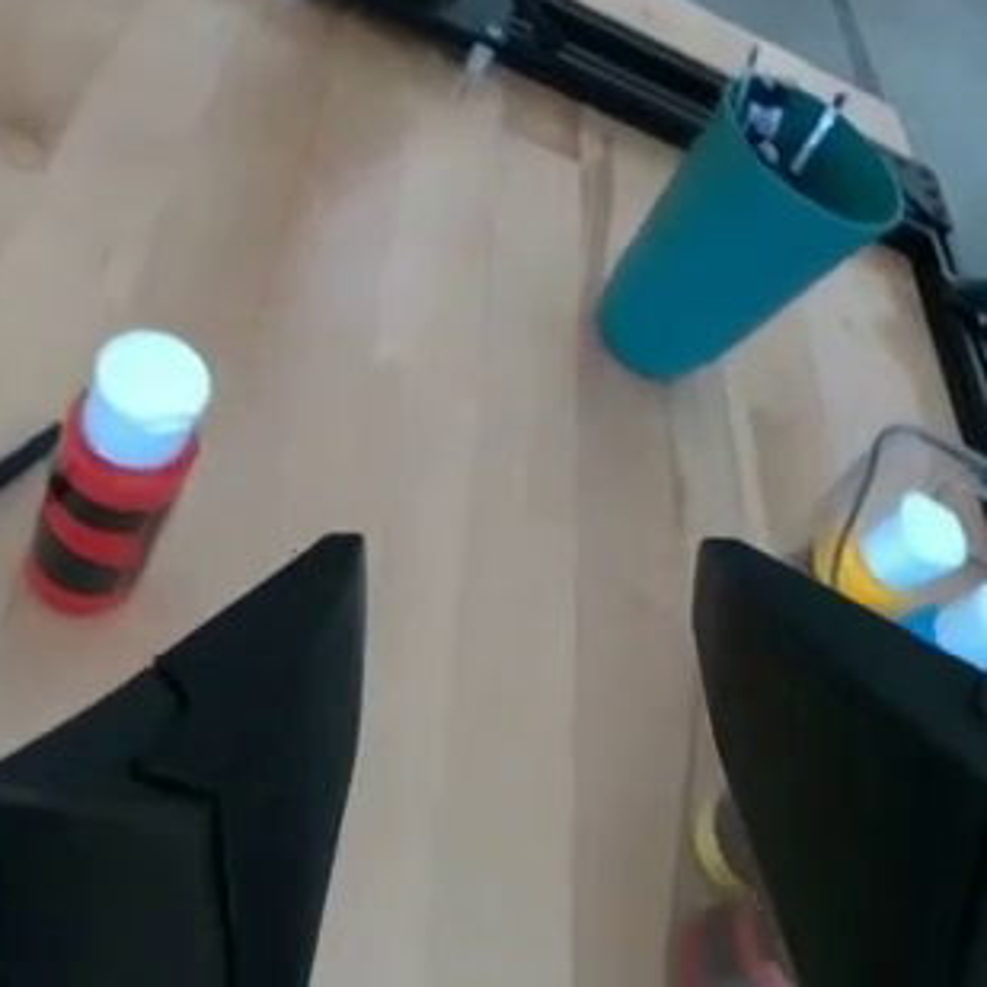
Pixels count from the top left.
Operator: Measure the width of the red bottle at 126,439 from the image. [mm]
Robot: Looks like 30 millimetres.
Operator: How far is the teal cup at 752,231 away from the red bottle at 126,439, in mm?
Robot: Looks like 261 millimetres.
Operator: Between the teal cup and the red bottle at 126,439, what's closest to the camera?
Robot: That's the red bottle.
